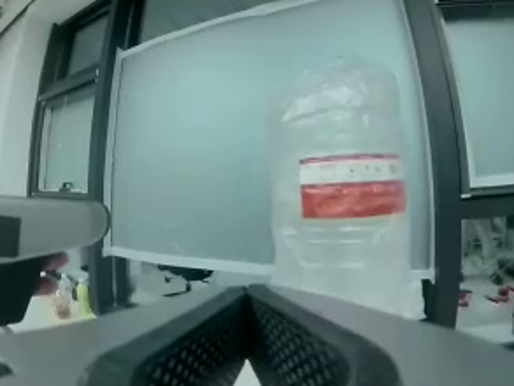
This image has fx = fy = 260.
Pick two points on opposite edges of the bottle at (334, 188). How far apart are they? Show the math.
True span ≈ 22.1 cm
Opposite edges: (273, 189), (404, 188)
Span in the image = √((404 - 273)² + (189 - 188)²) = 131 px
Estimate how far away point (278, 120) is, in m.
0.46
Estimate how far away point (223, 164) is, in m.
1.15
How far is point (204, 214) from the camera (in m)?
1.17
